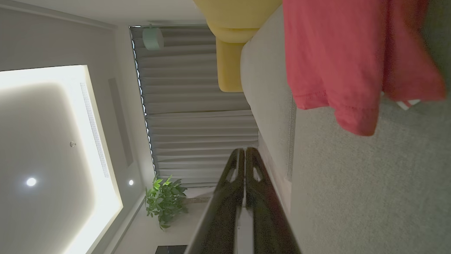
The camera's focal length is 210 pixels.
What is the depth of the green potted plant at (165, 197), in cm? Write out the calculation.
Physical size ≈ 70.2 cm
Edge pixels: (162, 180), (170, 222)
Size in pixels = √((170 − 162)² + (222 − 180)²) = 43 px
Distance = focal length × physical size ÷ size in pixels = 210 × 70.2 ÷ 43 = 342.8 cm
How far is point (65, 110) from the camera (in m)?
2.586
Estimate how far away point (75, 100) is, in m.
2.729
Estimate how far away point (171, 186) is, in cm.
348.2
